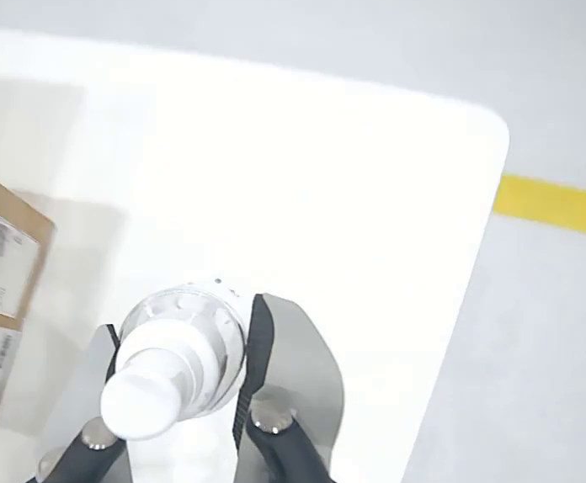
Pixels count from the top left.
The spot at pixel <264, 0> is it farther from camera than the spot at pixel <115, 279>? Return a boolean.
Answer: true
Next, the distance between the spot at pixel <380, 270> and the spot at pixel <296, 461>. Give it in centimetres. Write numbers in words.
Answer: twenty-nine centimetres
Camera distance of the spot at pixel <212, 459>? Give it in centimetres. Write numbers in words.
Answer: thirty centimetres
